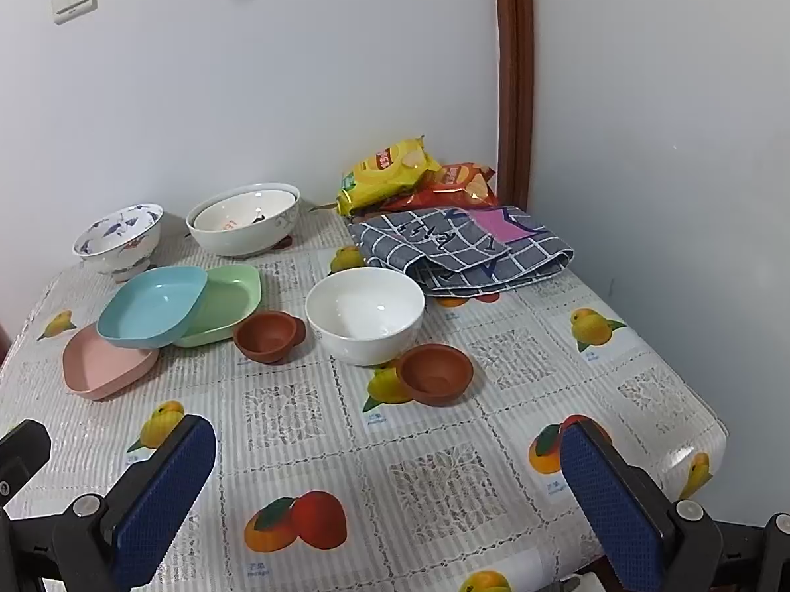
1. Which is the far one, the brown bowl located at <433, 371> or the white bowl located at <367, 314>?
The white bowl
2. Find the depth of the green plate located at <234, 287>. Report lengths in cm.
54.8 cm
3. Test: the white bowl located at <367, 314> width greater than 9 cm? Yes or no?
Yes
